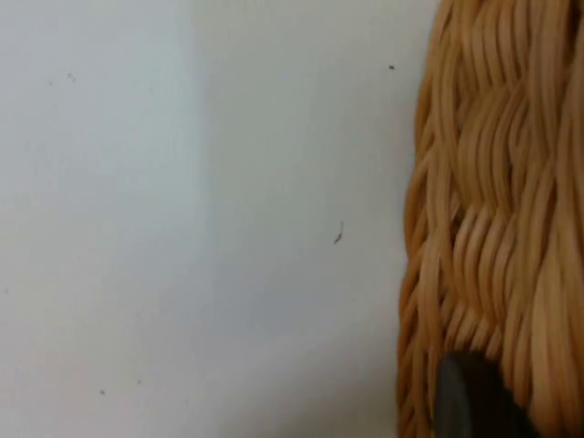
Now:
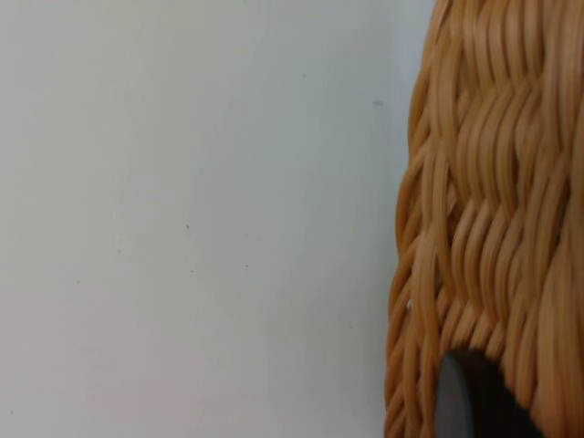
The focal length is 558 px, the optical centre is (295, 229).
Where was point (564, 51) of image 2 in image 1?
moved
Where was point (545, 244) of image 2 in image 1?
moved
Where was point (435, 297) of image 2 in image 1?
moved
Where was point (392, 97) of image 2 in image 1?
out of view
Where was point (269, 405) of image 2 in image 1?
out of view
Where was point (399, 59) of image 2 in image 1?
out of view
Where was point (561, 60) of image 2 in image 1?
moved
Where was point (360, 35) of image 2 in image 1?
out of view
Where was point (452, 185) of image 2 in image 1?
moved
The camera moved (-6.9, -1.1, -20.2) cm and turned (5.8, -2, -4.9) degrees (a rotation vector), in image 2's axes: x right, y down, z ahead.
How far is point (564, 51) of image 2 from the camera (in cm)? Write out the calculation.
Same point in image 1: it moved, so can't triangulate
Depth: about 8.4 cm
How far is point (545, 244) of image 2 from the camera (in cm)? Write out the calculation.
Same point in image 1: it moved, so can't triangulate
Depth: about 8.5 cm
